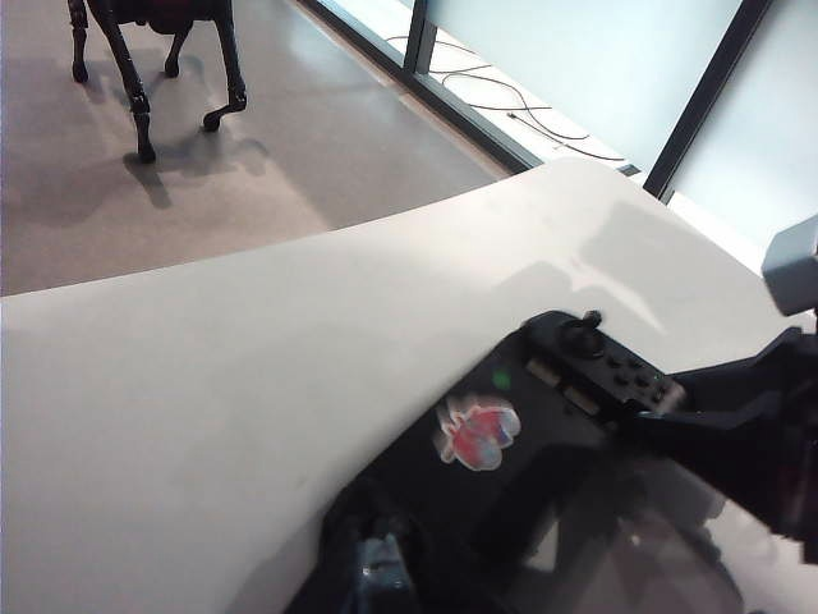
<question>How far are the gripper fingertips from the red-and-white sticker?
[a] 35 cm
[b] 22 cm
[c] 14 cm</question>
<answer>b</answer>
